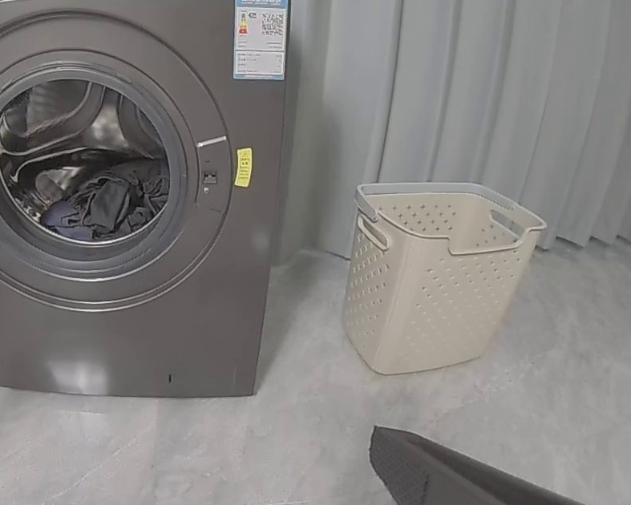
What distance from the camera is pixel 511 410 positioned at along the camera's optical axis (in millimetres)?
910

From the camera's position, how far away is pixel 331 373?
935 mm

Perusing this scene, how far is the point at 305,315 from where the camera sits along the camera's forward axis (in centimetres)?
110.0

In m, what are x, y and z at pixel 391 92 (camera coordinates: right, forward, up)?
(0.233, 1.177, 0.444)

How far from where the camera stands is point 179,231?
1.949 ft

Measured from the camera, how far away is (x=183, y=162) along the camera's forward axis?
544 mm

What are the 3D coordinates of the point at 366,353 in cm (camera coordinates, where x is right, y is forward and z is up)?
(11.8, 96.4, -22.4)

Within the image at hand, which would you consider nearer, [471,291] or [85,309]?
[85,309]

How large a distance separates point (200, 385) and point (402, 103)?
0.933m

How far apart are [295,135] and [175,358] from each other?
66.8 centimetres

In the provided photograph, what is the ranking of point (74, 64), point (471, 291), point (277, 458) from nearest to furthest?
1. point (74, 64)
2. point (277, 458)
3. point (471, 291)

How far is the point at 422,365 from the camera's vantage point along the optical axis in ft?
3.158

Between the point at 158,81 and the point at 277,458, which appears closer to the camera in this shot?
the point at 158,81

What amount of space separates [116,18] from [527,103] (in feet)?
4.280

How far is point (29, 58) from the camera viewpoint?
415mm

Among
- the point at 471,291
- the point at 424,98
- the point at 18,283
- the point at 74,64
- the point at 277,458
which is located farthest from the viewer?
the point at 424,98

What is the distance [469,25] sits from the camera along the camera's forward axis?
1.144m

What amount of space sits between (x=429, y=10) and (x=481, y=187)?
495mm

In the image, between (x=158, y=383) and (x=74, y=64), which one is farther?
(x=158, y=383)

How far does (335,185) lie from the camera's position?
1.272 metres

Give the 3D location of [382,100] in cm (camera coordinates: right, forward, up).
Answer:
(20.0, 116.0, 41.5)

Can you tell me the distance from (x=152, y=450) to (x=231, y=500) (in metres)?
0.166

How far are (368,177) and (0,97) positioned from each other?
1.018 metres
